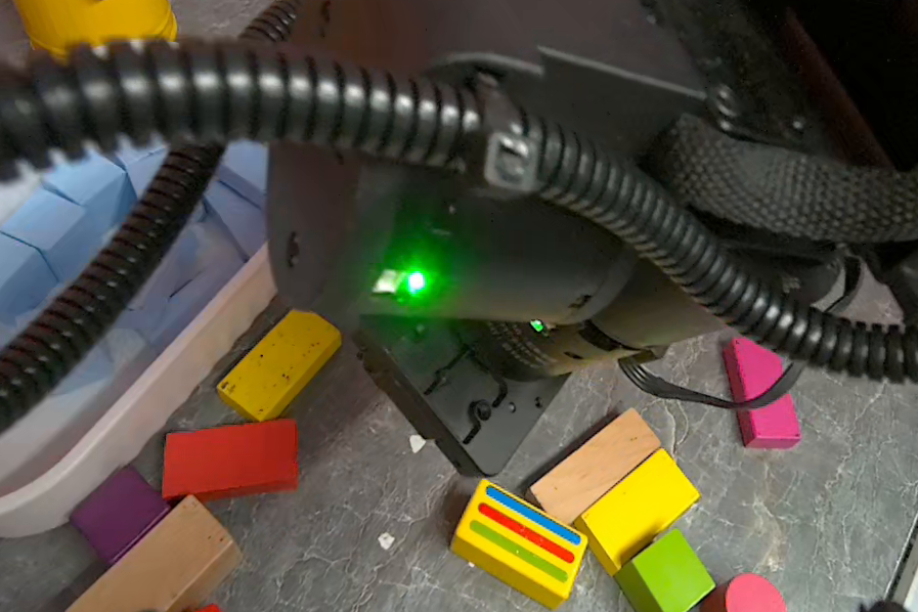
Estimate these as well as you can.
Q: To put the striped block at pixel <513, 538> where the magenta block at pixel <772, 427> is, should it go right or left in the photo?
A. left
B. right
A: B
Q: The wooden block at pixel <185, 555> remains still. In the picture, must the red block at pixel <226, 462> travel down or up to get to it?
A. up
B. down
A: B
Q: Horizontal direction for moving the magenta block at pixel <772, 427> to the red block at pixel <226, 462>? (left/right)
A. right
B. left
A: B
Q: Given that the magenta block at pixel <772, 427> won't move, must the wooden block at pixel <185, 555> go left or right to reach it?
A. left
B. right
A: B
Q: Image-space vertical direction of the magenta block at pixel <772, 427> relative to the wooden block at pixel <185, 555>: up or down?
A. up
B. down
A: A
